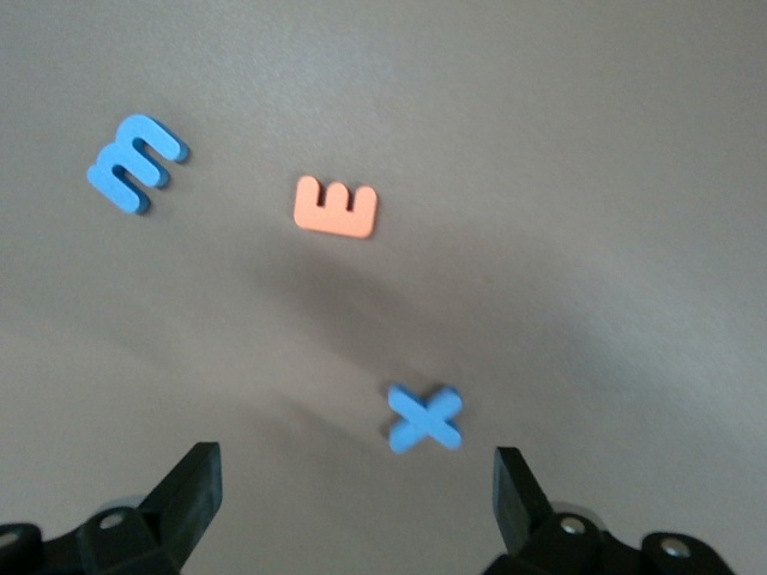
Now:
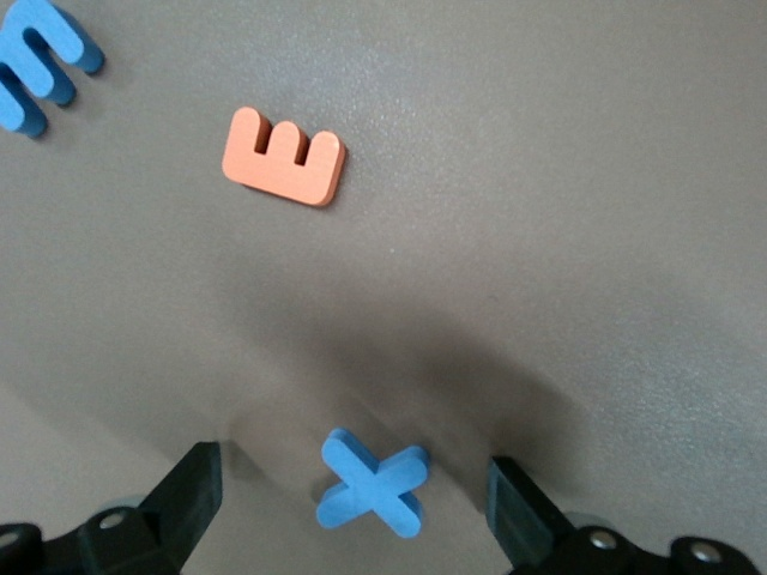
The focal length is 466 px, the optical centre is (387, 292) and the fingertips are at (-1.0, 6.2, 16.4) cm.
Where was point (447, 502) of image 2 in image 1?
[476, 421]
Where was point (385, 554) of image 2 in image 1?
[440, 463]
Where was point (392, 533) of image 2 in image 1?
[443, 448]
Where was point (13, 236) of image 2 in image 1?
[132, 287]
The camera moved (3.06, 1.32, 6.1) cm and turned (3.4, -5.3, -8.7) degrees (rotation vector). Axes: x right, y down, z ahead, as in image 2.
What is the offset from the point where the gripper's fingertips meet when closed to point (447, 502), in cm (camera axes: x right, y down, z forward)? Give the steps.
In image 1: (476, 421)
Lens distortion: small
Corrected for the turn = (476, 421) rotated by (-3.4, 5.3, 8.7) degrees = (500, 470)
Parallax in x = 500 - 447 = 53 px
Pixels from centre = 500 - 387 = 113 px
Depth = (focal length · move right - pixels from centre · move ahead) / parallax = (466 · 3.06 - 113 · 6.1) / 53 = (1425.96 - 689.3) / 53 = 736.66 / 53 = 13.9 cm
Right of the camera = (x - centre x) · depth / focal length = (447 - 387) · 13.9 / 466 = 1.8 cm
Down from the camera = (y - centre y) · depth / focal length = (502 - 292) · 13.9 / 466 = 6.3 cm
From the fingertips = (right, down, depth) - fingertips = (1.8, 6.3, 13.9) - (-1.0, 6.2, 16.4) = (2.8, 0.1, -2.5) cm
Would closing now pinch that exact spot? maybe
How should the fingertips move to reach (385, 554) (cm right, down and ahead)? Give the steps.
In image 1: (440, 463)
Lens distortion: small
Corrected for the turn = (440, 463) rotated by (-3.4, 5.3, 8.7) degrees = (456, 507)
Parallax in x = 456 - 385 = 71 px
Pixels from centre = 456 - 387 = 69 px
Depth = (focal length · move right - pixels from centre · move ahead) / parallax = (466 · 3.06 - 69 · 6.1) / 71 = (1425.96 - 420.9) / 71 = 1005.06 / 71 = 14.2 cm
Right of the camera = (x - centre x) · depth / focal length = (385 - 387) · 14.2 / 466 = -0.1 cm
Down from the camera = (y - centre y) · depth / focal length = (554 - 292) · 14.2 / 466 = 8.0 cm
From the fingertips = (right, down, depth) - fingertips = (-0.1, 8.0, 14.2) - (-1.0, 6.2, 16.4) = (0.9, 1.8, -2.2) cm
Would closing now pinch that exact spot? maybe
